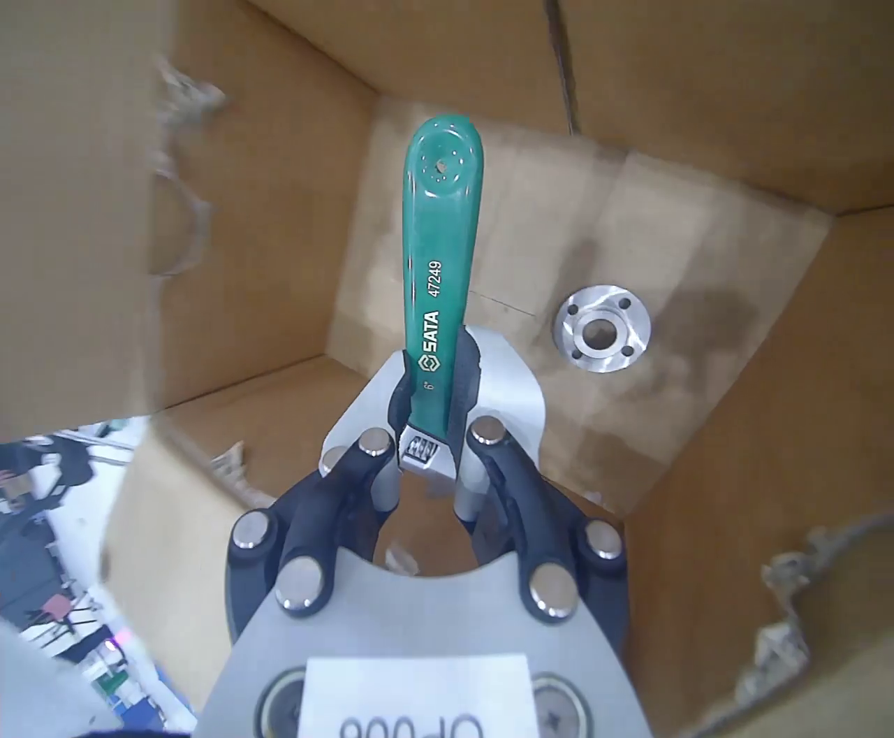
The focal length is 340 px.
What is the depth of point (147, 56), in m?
0.126
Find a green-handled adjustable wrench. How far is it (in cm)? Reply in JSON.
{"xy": [441, 230], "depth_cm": 10.2}
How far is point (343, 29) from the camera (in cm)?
15.0
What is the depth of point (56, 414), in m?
0.160
